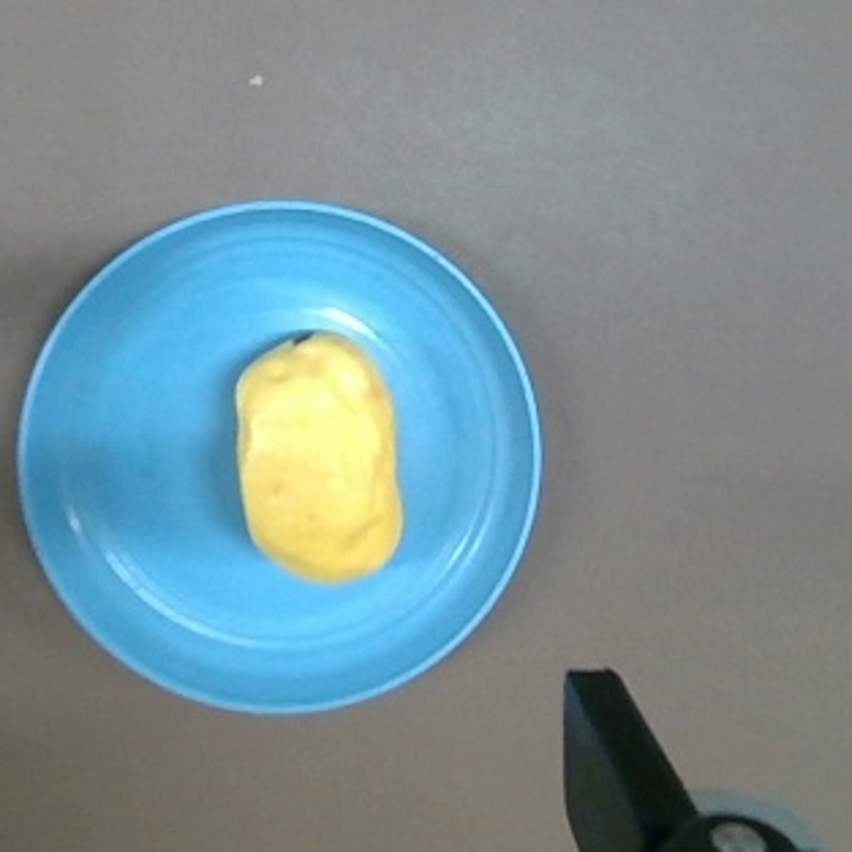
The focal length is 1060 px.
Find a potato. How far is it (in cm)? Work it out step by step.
Pixel: (319, 455)
Opposite edges: (307, 336), (328, 581)
Size in pixels = sqrt((328 - 307)^2 + (581 - 336)^2) = 246 px
Real size ≈ 8.8 cm
Distance = focal length * real size / size in pixels = 1060 * 8.8 / 246 = 37.9 cm
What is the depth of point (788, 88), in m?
0.407
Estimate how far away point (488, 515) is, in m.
0.404
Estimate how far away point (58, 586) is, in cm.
40.1
